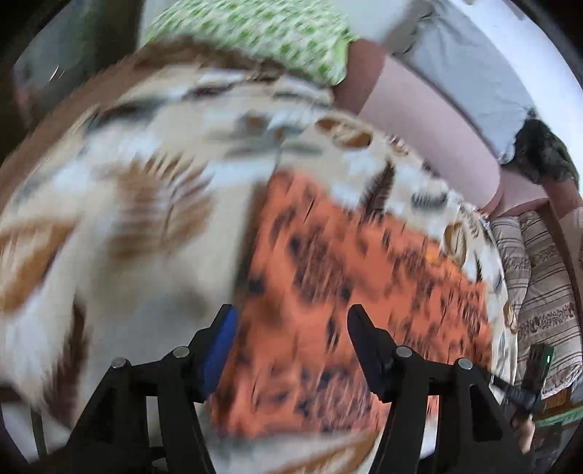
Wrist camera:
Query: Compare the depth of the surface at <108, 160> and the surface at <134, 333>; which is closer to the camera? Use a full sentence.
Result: Checking the surface at <108, 160> against the surface at <134, 333>, the one with less depth is the surface at <134, 333>.
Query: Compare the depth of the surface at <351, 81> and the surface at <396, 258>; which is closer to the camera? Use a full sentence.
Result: Checking the surface at <351, 81> against the surface at <396, 258>, the one with less depth is the surface at <396, 258>.
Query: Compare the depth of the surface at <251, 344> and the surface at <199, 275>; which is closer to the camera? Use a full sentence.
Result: Checking the surface at <251, 344> against the surface at <199, 275>, the one with less depth is the surface at <251, 344>.
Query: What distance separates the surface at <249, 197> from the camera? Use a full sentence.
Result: The picture puts the surface at <249, 197> at a depth of 23.0 centimeters.
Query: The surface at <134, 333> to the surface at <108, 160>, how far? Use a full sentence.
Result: Going straight from the surface at <134, 333> to the surface at <108, 160> covers 19.8 centimeters.
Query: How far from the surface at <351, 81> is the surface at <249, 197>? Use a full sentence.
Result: The surface at <249, 197> and the surface at <351, 81> sit about 46.3 centimeters from each other.
